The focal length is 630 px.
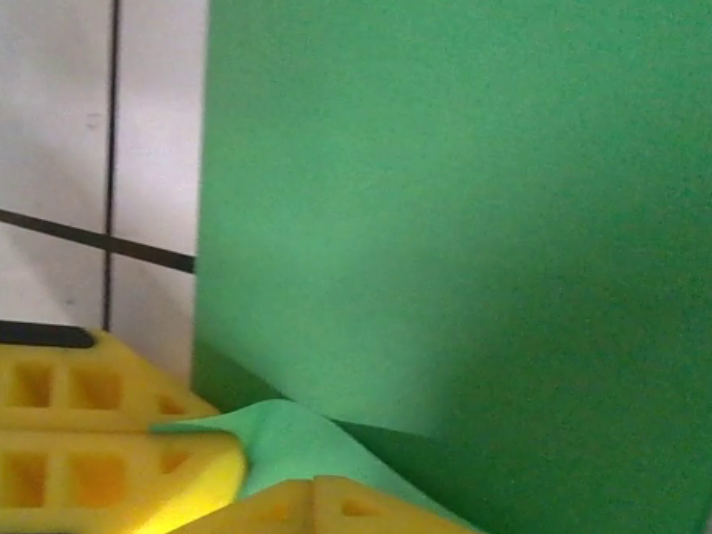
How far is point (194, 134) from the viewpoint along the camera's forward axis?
13.2 centimetres

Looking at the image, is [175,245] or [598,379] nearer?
[598,379]

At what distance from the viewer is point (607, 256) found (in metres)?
0.086

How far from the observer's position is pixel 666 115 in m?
0.081

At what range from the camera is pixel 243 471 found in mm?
123

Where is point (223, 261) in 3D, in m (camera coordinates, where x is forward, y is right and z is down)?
(0.129, -0.028, -0.001)

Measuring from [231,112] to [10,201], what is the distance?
0.332 ft

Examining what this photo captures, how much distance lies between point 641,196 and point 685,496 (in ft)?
0.126

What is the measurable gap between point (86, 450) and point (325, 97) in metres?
0.076

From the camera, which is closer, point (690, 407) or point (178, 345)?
point (690, 407)

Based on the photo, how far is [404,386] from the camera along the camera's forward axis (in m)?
0.106

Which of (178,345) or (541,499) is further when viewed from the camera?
(178,345)

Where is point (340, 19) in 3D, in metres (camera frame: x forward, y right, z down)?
(0.108, -0.003, -0.042)

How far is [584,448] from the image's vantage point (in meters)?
0.089

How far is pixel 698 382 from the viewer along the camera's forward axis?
0.081m

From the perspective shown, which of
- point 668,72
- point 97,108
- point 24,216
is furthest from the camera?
point 24,216

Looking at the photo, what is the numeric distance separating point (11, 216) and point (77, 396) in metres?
0.093

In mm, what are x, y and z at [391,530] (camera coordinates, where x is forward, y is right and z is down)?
(73, 4, 31)

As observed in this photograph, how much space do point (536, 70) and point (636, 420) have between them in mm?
49

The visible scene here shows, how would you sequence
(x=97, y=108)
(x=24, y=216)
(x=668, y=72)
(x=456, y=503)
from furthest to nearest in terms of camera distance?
1. (x=24, y=216)
2. (x=97, y=108)
3. (x=456, y=503)
4. (x=668, y=72)

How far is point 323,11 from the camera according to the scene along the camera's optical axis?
0.361 ft

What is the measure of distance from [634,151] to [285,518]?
0.210ft

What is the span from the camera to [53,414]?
111 mm
